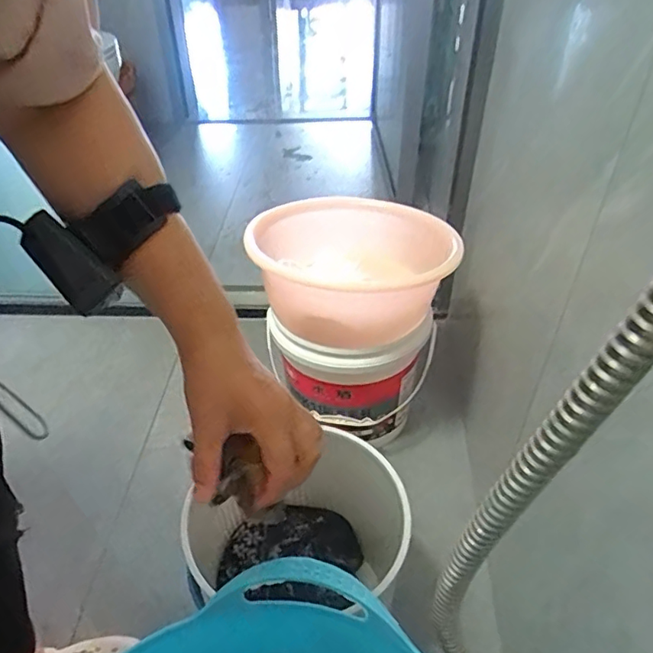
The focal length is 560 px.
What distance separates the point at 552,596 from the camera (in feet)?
1.872

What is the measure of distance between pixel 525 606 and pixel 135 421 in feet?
2.575

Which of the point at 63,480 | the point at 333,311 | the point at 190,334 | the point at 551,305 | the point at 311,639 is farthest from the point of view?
the point at 63,480

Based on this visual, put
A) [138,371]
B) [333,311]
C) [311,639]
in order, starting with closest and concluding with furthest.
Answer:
[311,639] → [333,311] → [138,371]

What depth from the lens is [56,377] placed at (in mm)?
1167

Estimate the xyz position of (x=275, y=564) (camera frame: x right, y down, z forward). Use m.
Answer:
(-0.042, 0.193, 0.440)

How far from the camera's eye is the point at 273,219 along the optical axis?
903 millimetres

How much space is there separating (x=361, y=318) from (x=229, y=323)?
1.409ft

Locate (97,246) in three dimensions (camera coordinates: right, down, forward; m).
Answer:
(-0.154, -0.054, 0.366)

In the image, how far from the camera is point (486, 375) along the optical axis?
3.064ft

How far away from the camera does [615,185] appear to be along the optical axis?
1.625 feet

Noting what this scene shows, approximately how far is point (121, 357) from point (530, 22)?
93.6 centimetres

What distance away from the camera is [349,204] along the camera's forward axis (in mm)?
942

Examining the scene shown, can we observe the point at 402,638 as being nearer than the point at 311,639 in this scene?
Yes

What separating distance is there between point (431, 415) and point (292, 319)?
0.384 metres

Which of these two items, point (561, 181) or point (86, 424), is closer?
point (561, 181)

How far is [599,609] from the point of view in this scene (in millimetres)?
477

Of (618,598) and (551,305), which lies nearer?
(618,598)

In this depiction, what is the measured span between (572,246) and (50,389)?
103.9 centimetres

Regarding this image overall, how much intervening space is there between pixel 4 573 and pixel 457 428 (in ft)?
2.437

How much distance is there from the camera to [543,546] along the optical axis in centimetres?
58.9

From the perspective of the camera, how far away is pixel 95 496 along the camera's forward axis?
1.027 metres

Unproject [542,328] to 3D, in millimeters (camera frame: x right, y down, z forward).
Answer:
(241, 3, 646)
